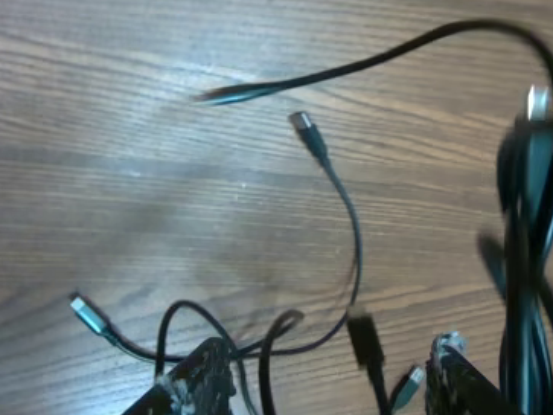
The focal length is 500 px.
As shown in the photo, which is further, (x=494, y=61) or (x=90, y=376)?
(x=494, y=61)

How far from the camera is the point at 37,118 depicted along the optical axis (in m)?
0.338

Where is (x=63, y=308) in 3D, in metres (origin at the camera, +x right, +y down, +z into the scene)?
(-0.143, 0.068, 0.357)

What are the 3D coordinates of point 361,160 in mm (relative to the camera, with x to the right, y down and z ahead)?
(73, -39, 414)

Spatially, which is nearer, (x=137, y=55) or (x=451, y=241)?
(x=137, y=55)

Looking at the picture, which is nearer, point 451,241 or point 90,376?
point 90,376

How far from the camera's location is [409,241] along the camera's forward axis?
0.437m

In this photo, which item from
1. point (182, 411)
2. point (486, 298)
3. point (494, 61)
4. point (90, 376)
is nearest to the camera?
point (182, 411)

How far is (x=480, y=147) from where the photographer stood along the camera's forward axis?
450 millimetres

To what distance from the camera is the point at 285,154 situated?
392 millimetres

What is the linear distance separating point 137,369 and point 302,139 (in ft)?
0.691

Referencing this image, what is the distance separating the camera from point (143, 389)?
1.250ft

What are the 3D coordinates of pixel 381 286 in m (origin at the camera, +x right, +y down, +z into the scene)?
(0.094, 0.069, 0.434)

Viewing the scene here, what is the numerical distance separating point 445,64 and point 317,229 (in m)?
0.189

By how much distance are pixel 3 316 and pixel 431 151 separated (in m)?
0.350

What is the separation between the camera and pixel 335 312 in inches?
16.64

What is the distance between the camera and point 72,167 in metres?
0.348

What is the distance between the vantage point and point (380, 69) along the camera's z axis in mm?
409

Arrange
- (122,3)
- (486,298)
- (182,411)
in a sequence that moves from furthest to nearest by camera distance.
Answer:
(486,298) > (122,3) > (182,411)

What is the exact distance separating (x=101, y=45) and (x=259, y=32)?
0.364 ft

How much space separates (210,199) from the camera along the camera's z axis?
0.378 m

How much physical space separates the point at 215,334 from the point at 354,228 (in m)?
0.140

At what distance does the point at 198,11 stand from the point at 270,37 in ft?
0.181
